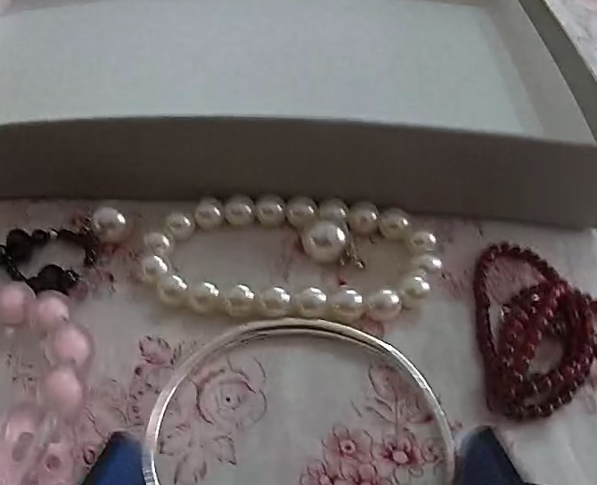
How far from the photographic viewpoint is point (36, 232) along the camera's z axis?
16.3 cm

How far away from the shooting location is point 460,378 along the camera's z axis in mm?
131

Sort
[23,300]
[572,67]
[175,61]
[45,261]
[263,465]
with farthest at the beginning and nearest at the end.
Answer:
1. [175,61]
2. [572,67]
3. [45,261]
4. [23,300]
5. [263,465]

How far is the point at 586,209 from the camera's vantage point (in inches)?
6.23

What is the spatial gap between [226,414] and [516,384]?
0.071 metres

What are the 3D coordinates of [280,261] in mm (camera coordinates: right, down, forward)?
(-5, 5, 159)

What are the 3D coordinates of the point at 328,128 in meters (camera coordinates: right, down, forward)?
(0.008, -0.031, 0.147)

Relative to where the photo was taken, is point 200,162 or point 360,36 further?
point 360,36

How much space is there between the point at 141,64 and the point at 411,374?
0.620ft

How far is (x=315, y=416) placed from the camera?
12.5 cm

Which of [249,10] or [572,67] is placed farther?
[249,10]

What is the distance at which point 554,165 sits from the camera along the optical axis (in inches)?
5.81

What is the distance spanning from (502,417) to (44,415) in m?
0.112

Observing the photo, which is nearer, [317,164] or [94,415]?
[94,415]

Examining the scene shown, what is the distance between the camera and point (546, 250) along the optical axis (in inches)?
6.32

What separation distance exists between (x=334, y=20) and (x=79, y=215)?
166 mm

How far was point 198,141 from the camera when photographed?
15.4cm

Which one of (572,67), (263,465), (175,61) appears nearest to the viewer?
(263,465)

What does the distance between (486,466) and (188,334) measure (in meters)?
0.082

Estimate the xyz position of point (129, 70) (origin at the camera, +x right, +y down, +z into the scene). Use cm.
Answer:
(-7.7, -8.0, 23.7)

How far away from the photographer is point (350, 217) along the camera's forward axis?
6.37 inches

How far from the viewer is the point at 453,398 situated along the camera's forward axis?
0.127 meters

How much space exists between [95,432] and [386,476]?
0.230 ft
